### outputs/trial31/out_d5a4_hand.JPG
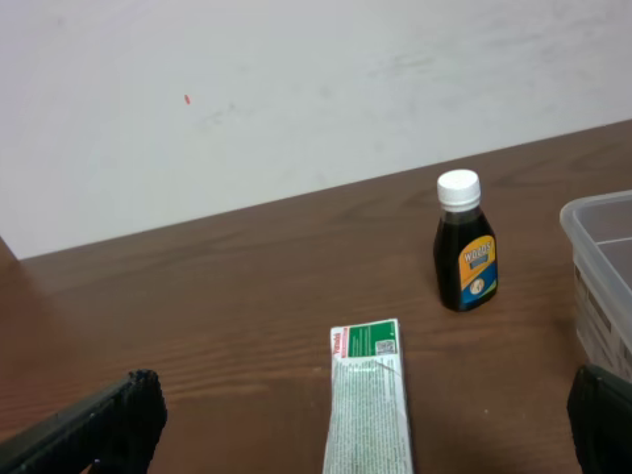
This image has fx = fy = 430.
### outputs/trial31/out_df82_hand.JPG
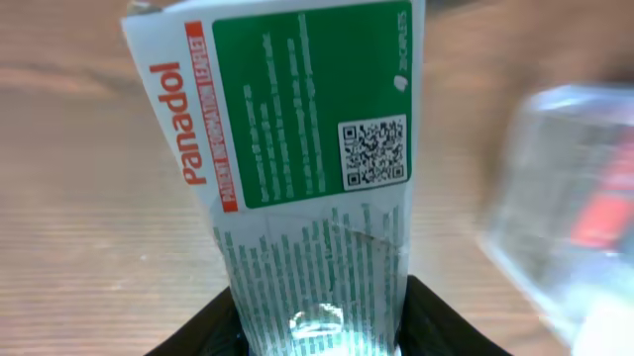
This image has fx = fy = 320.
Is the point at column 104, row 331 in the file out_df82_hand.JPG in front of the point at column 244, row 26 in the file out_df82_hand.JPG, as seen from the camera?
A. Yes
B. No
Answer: B
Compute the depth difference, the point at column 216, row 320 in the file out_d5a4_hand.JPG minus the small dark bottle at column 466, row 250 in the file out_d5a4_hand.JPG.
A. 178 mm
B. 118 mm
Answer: B
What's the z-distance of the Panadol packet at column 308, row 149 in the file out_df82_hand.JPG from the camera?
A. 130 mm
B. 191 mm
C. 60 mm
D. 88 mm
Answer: C
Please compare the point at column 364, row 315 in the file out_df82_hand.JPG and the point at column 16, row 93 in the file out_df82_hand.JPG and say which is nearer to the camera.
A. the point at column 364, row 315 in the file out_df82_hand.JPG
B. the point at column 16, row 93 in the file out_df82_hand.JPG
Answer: A
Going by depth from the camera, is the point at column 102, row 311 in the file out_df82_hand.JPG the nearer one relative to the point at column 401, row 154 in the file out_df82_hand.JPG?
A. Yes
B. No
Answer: B
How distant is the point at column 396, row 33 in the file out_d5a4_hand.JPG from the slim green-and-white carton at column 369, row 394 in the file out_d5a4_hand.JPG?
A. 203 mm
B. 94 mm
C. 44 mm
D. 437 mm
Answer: D
